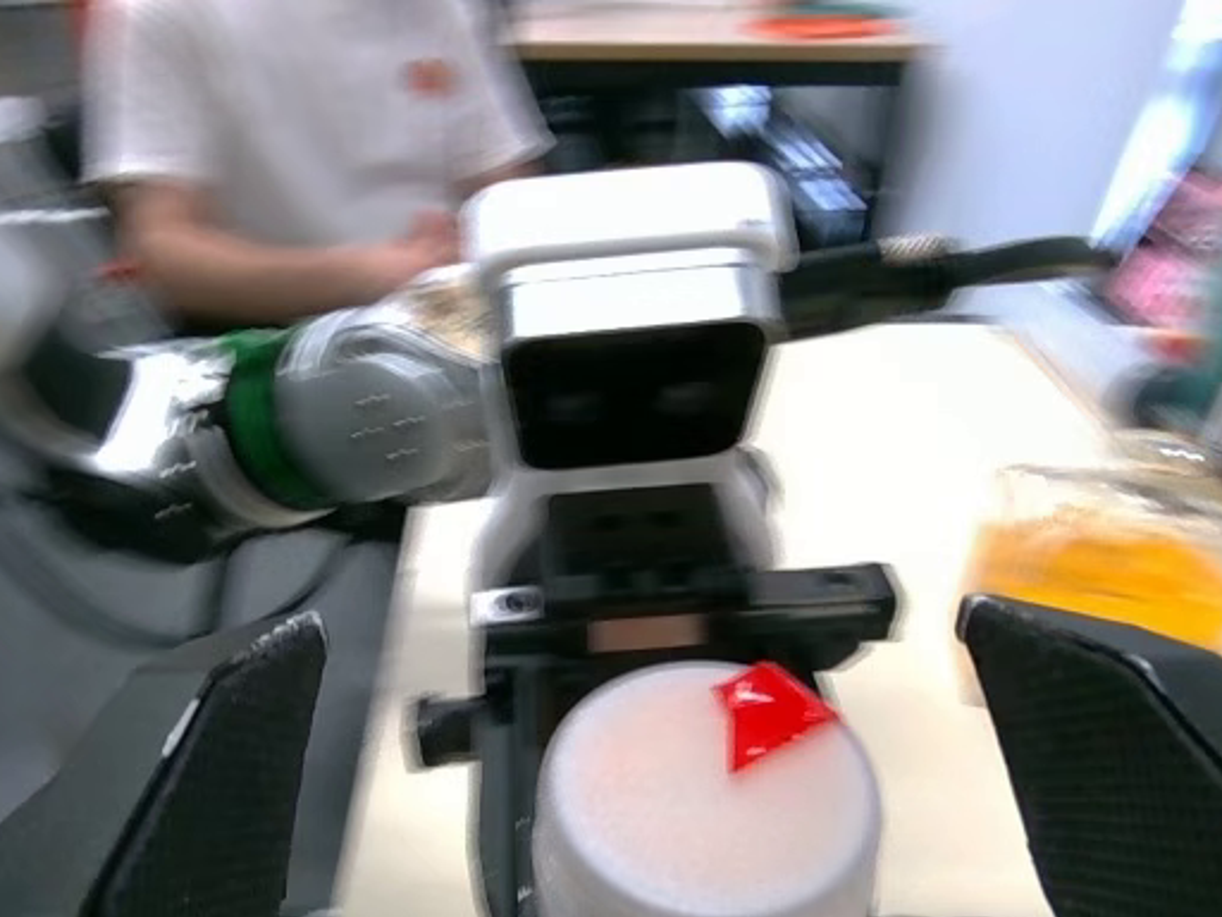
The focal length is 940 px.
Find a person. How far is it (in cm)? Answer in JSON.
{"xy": [306, 144], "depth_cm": 92.3}
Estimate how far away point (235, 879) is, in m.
0.07
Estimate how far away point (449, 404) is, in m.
0.28
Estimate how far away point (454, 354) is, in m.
0.27
